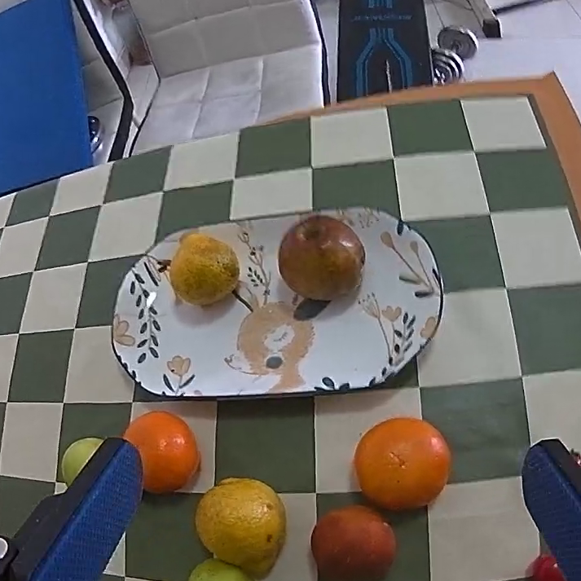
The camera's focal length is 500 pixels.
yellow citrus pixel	(204, 269)
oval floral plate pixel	(400, 273)
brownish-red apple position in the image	(320, 258)
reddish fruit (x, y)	(353, 546)
